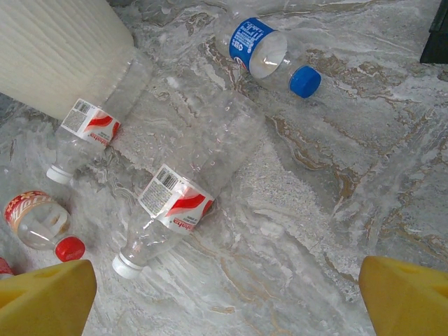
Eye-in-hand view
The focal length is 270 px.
Operator: To carry something from the blue cap at pixel <305, 80> over to the bottle at pixel <199, 164>, which direction in the camera image does the arm travel, right or left?
[a] right [b] left
Robot: [b]
Operator: Stitching this image onto the right end of a panorama, would the blue cap at pixel <305, 80> sit nearer the stitch line than the far edge?
[a] no [b] yes
Robot: [a]
